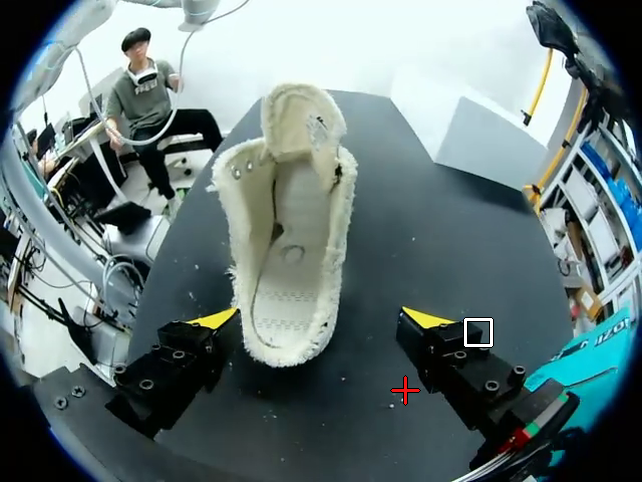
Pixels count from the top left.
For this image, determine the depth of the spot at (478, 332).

64 millimetres

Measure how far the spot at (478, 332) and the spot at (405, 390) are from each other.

114 millimetres

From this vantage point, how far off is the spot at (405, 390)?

135 millimetres

